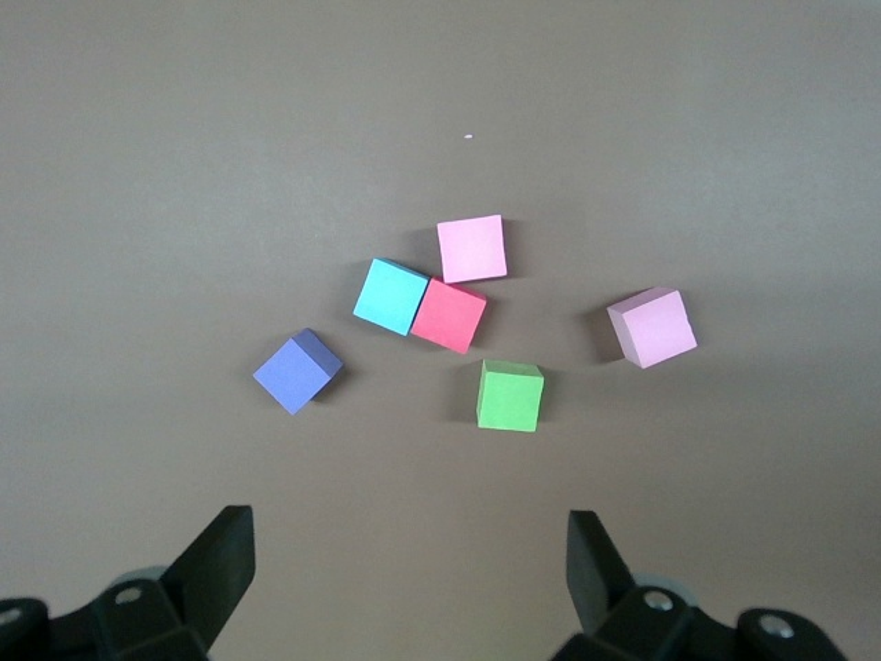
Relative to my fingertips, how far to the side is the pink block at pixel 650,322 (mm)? right: 215 mm
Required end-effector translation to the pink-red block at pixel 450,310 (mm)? right: 16 mm / up: 55 mm / forward: 384 mm
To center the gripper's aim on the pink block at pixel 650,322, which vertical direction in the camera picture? up
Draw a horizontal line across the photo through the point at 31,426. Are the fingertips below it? yes
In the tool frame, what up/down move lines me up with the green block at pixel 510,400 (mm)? down: 37 mm
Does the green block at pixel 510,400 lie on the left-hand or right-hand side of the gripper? right
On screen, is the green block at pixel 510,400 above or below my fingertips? above
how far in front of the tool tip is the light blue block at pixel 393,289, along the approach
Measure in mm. 383 mm
